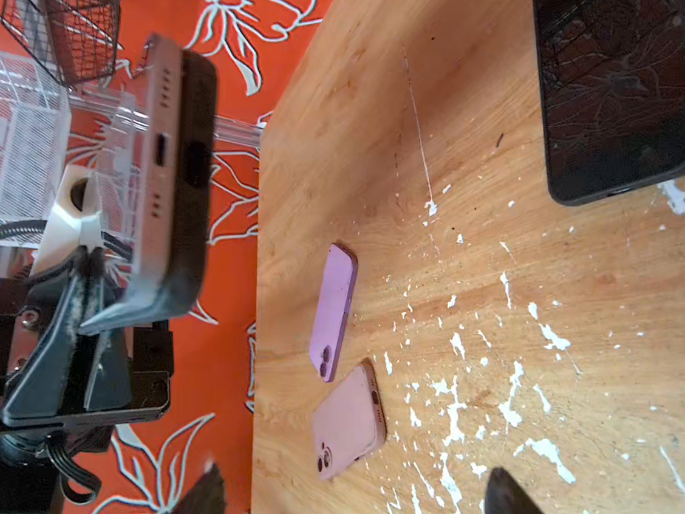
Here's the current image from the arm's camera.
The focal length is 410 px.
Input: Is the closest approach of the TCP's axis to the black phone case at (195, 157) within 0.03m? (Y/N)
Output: N
